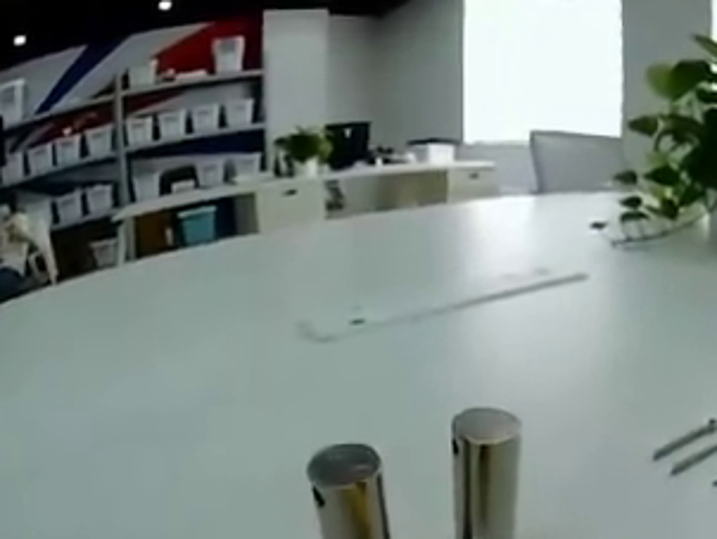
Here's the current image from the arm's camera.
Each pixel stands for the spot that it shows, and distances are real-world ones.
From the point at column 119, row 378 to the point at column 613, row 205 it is 107.8 cm.
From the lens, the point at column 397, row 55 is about 549.7 cm away.
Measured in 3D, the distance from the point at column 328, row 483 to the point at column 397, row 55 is 596.7 cm.
